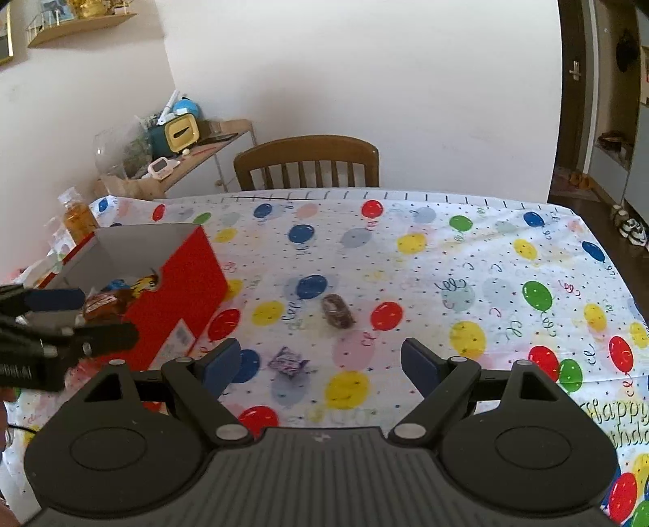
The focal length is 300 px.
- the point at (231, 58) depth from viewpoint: 96.2cm.
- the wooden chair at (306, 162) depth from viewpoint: 88.6cm.
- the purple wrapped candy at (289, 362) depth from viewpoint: 29.6cm.
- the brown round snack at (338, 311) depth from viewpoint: 31.1cm.
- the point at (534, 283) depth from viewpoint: 32.3cm.
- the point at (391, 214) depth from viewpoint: 48.9cm.
